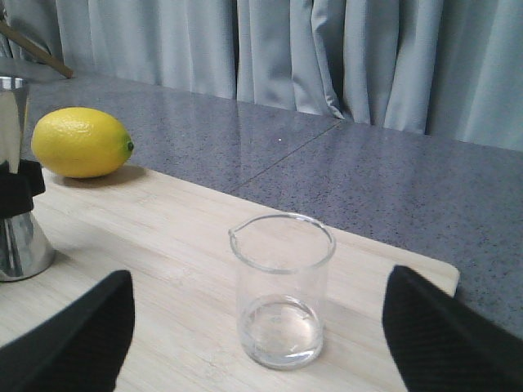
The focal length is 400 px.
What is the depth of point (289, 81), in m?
0.659
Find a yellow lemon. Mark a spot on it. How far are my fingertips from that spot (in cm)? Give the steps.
Where the fingertips would meet: pixel (266, 295), depth ≈ 11.7 cm
Yellow lemon: pixel (80, 142), depth ≈ 33.6 cm
Ahead = object depth - fingertip depth = 33.6 - 11.7 = 21.9 cm
Right of the fingertips ≈ -15.4 cm
Down from the fingertips ≈ -6.9 cm
Straight-line distance = √(ahead² + right² + down²) = √(21.9² + (-15.4)² + (-6.9)²) = 27.6 cm
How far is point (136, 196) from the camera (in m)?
0.345
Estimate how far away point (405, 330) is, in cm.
10.6
